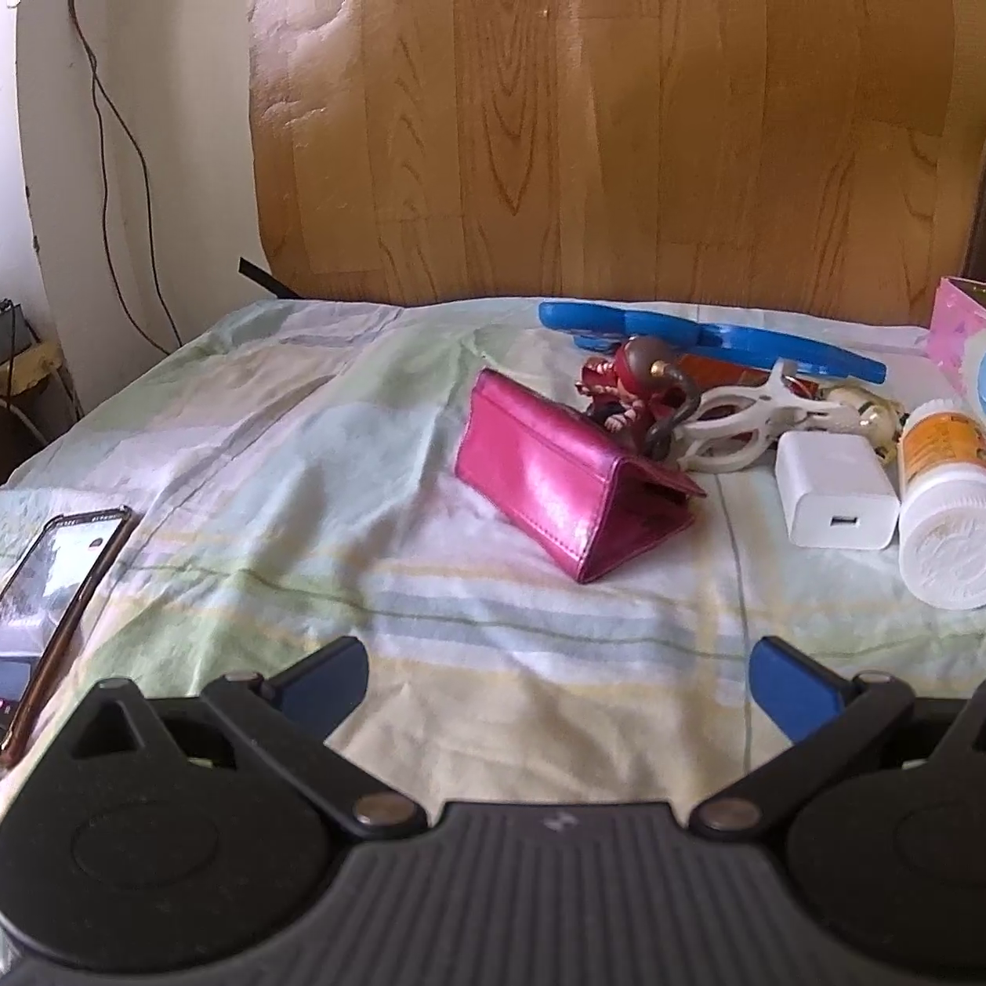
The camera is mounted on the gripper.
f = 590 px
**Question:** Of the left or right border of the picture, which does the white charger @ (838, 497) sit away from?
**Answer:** left

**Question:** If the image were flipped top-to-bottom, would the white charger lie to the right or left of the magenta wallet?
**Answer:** right

